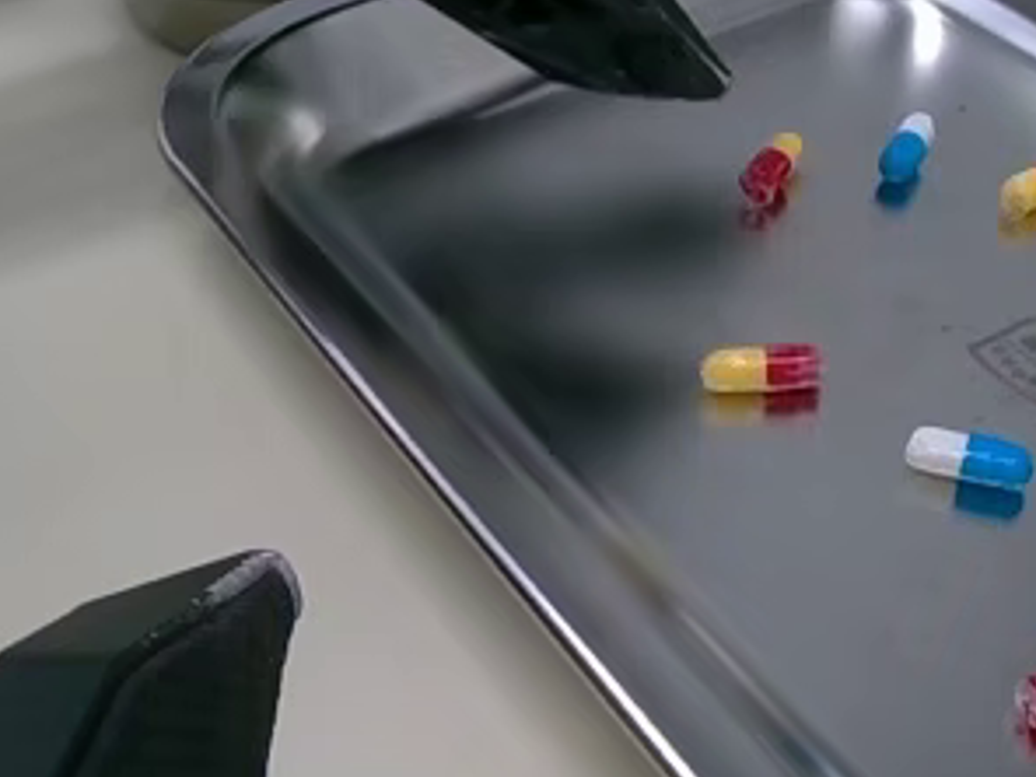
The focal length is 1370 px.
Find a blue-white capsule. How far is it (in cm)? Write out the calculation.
Location: (992, 460)
Endpoints: (909, 447), (1034, 467)
Span in the image = sqrt((1034 - 909)^2 + (467 - 447)^2) = 127 px
Physical span ≈ 2.0 cm
Depth = focal length * physical span / span in the image = 1370 * 2.0 / 127 = 21.6 cm
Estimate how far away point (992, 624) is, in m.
0.20
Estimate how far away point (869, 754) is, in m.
0.18
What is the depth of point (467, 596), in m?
0.21
